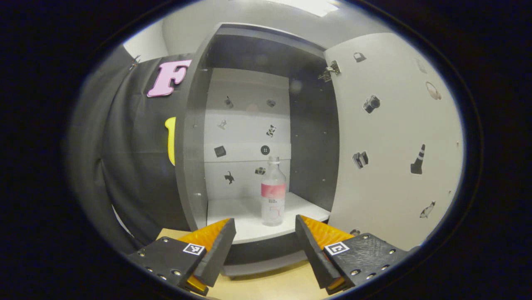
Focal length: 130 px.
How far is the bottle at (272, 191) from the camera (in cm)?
32.2
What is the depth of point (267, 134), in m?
0.555
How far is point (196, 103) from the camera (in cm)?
25.0
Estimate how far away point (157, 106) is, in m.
0.510
